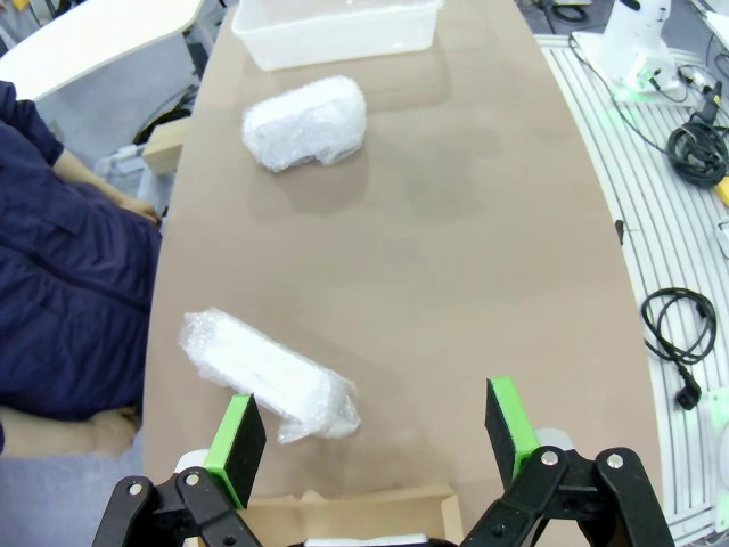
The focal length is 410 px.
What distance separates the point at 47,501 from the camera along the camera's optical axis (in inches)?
51.42

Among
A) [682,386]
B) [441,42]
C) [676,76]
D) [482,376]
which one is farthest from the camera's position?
[676,76]

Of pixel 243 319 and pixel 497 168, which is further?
pixel 497 168

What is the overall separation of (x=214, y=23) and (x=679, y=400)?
2.057m

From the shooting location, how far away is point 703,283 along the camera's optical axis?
54.1 cm

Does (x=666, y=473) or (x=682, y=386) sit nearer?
(x=666, y=473)

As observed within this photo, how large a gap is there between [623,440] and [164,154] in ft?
5.788

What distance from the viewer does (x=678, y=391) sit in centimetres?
48.8

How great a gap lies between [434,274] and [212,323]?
0.803 ft

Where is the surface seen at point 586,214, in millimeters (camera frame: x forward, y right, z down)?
(468, 274, -82)

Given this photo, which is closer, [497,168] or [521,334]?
[521,334]

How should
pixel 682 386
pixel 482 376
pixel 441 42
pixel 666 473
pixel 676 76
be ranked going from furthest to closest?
pixel 676 76 > pixel 441 42 > pixel 682 386 > pixel 666 473 > pixel 482 376

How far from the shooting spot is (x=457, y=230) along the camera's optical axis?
47.8 cm

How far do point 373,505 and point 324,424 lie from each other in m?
0.085

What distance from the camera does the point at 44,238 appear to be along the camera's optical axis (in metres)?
0.421

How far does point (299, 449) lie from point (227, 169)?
0.390m

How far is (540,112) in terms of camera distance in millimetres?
535

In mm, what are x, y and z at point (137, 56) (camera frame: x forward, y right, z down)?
(2180, -1549, -1499)

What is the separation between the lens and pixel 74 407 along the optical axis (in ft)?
1.568

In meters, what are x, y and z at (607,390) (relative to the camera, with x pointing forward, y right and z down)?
(0.388, 0.261, 0.120)

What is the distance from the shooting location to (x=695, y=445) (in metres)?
0.453

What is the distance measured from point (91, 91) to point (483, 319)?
2.929 meters

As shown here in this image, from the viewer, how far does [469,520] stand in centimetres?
36.0
